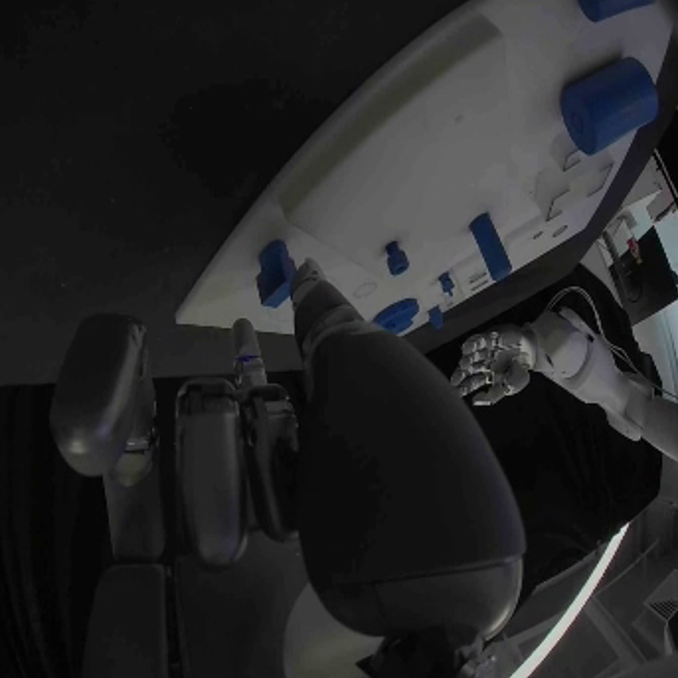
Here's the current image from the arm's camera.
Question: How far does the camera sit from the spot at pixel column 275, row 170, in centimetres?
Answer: 11.2 centimetres.

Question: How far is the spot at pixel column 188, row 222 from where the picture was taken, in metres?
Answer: 0.113 metres.

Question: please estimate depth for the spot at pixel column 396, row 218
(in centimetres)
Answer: 14.4 centimetres.

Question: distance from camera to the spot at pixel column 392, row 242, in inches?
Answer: 6.4 inches.

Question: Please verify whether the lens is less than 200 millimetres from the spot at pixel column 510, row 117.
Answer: Yes.

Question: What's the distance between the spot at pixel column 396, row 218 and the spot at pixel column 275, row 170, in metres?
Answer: 0.069 metres.

